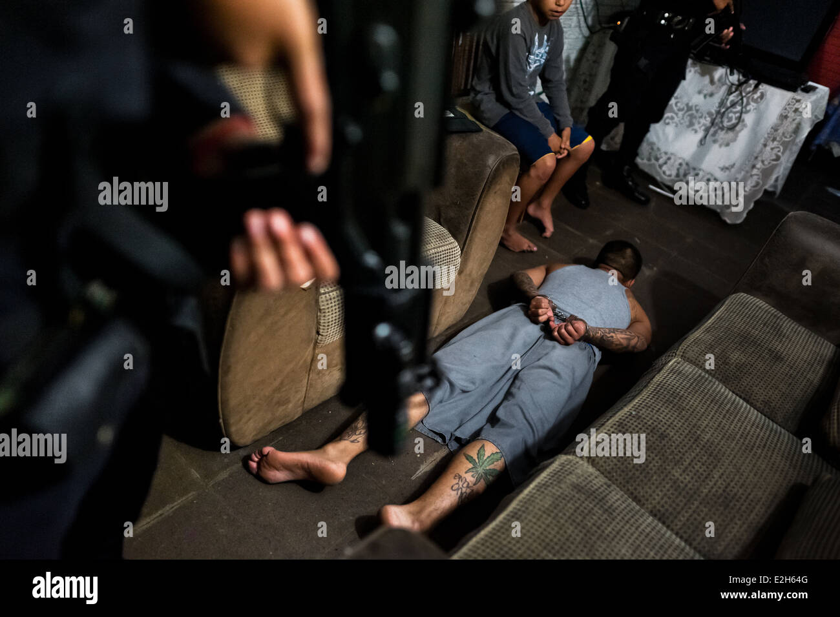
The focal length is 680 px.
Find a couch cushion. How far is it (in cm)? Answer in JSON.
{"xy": [706, 461], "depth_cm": 159.8}
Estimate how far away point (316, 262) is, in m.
0.862
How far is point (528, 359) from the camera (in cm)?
205.5
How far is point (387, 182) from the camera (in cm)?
83.4
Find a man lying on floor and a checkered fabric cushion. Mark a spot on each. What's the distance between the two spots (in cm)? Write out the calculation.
Man lying on floor: at (500, 384), depth ≈ 201.0 cm
Checkered fabric cushion: at (574, 521), depth ≈ 140.0 cm
Gap in the image plane ≈ 22.9 cm
Depth gap = 201.0 - 140.0 = 61.0 cm
Straight-line distance = sqrt(gap in the image plane^2 + depth gap^2) = sqrt(22.9^2 + 61.0^2) = 65.2 cm
